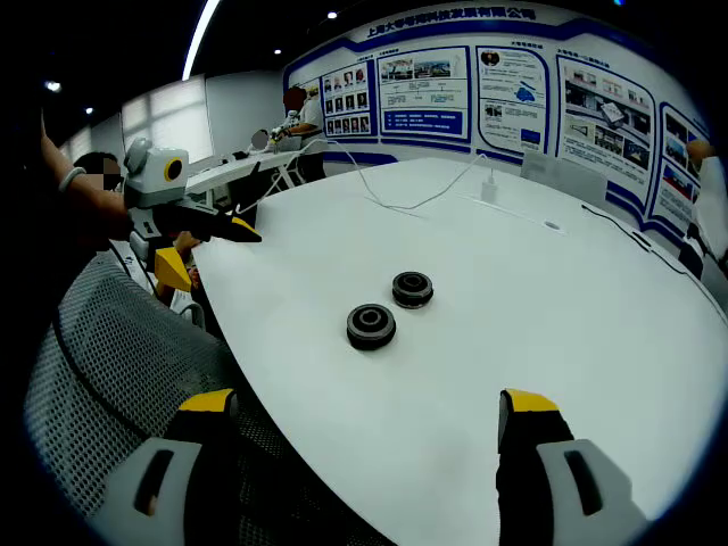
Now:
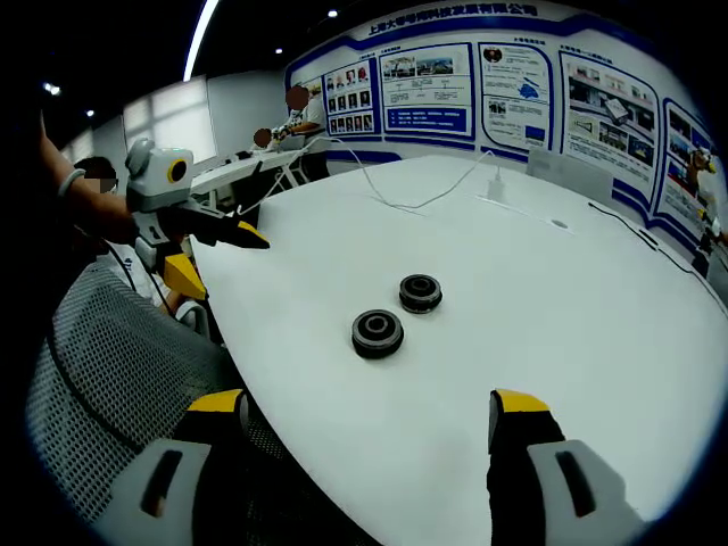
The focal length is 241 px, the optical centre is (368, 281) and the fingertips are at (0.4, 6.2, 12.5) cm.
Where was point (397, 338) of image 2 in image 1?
[390, 331]
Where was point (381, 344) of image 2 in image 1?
[375, 335]
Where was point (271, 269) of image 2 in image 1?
[268, 267]
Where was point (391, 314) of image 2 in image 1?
[385, 308]
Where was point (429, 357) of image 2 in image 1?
[421, 350]
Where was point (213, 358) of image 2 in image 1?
[213, 351]
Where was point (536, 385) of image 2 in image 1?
[537, 383]
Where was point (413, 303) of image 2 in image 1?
[405, 298]
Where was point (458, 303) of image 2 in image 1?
[452, 300]
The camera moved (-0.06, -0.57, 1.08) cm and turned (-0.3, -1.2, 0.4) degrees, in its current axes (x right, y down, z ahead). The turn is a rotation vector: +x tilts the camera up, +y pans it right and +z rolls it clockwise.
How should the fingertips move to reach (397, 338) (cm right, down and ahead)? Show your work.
Match in image 1: (390, 331)
Lens distortion: small
Corrected for the turn = (390, 331) rotated by (0.3, 1.2, -0.4) degrees = (395, 330)
Shift in y = 330 − 338 = -8 px, too small to triangulate
Depth ≈ 19.2 cm
Right of the camera ≈ 2.4 cm
Down from the camera ≈ 4.7 cm
From the fingertips = (right, down, depth) − fingertips = (2.4, 4.7, 19.2) − (0.4, 6.2, 12.5) = (2.0, -1.5, 6.7) cm
Between the fingers? no
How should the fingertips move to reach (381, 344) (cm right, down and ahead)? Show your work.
Match in image 1: (375, 335)
Lens distortion: small
Corrected for the turn = (375, 335) rotated by (0.3, 1.2, -0.4) degrees = (380, 334)
Shift in y = 334 − 344 = -10 px
Pixels from centre = 334 − 281 = 53 px
Depth = (focal length × move down − pixels from centre × move ahead) / shift = (241 × (-0.57) − 53 × 1.08) / (-10) = (-137.37 − 57.24) / (-10) = -194.61 / (-10) = 19.5 cm
Right of the camera = (x − centre x) × depth / focal length = (381 − 368) × 19.5 / 241 = 1.1 cm
Down from the camera = (y − centre y) × depth / focal length = (344 − 281) × 19.5 / 241 = 5.1 cm
From the fingertips = (right, down, depth) − fingertips = (1.1, 5.1, 19.5) − (0.4, 6.2, 12.5) = (0.7, -1.1, 7.0) cm
Between the fingers? no
